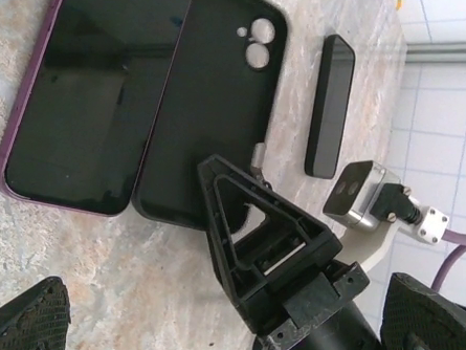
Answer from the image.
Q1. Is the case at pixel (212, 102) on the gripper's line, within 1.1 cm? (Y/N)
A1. N

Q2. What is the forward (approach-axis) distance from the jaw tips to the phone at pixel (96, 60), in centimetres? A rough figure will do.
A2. 11 cm

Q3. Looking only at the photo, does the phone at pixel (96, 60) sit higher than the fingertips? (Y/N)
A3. Y

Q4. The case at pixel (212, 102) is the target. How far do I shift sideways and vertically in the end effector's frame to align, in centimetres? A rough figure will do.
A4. left 1 cm, down 2 cm

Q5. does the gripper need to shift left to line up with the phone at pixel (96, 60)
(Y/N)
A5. Y

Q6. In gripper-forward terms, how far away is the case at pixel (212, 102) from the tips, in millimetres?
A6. 187 mm

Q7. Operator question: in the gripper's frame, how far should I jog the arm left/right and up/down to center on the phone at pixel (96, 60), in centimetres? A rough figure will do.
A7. left 6 cm, up 3 cm

